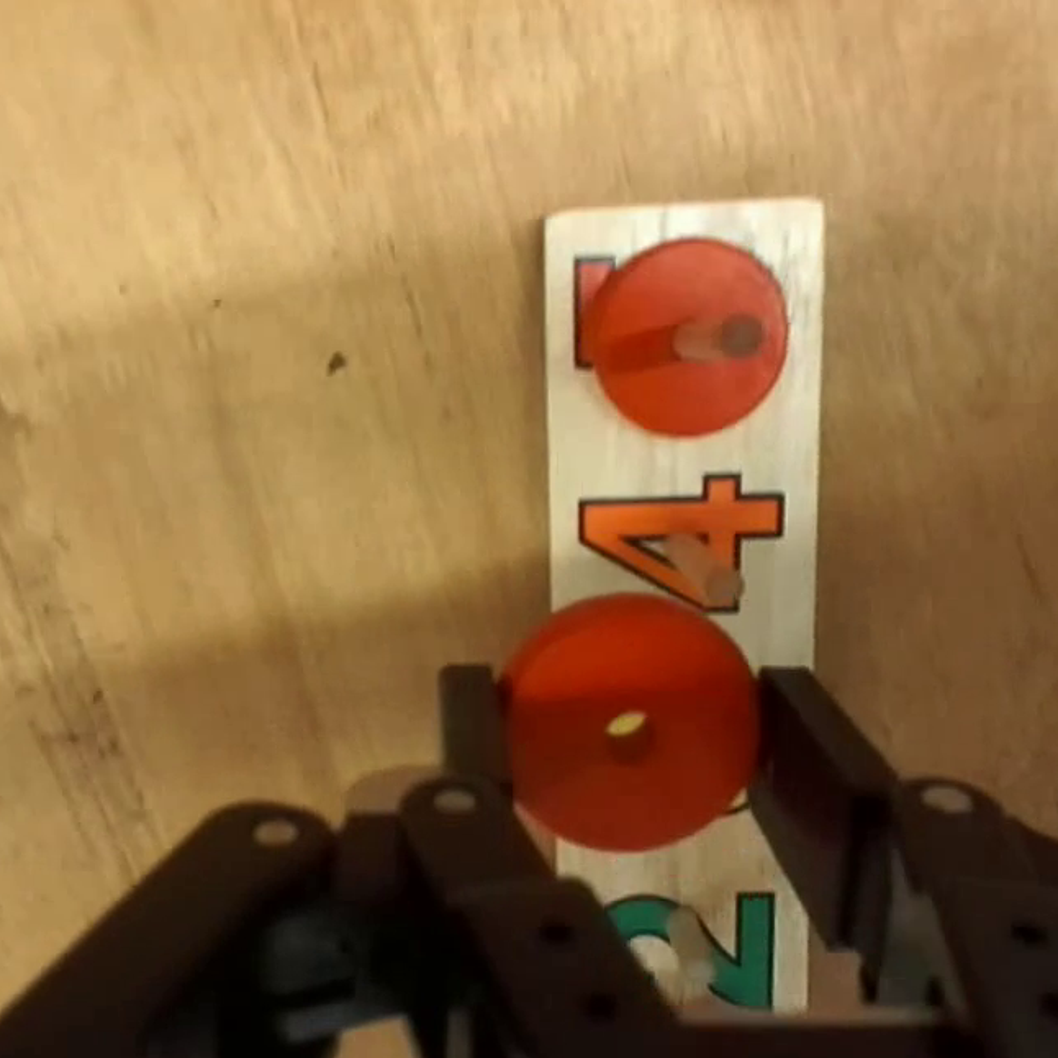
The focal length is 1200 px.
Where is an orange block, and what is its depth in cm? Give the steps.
Position in the image: (619, 665)
Opposite edges: (619, 593), (645, 850)
Size in the image = √((645 − 619)² + (850 − 593)²) = 258 px
True size ≈ 3.6 cm
Depth = focal length × true size ÷ size in the image = 1200 × 3.6 ÷ 258 = 16.7 cm
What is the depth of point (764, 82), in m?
0.235
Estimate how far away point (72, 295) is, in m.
0.254
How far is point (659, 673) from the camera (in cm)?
16.3
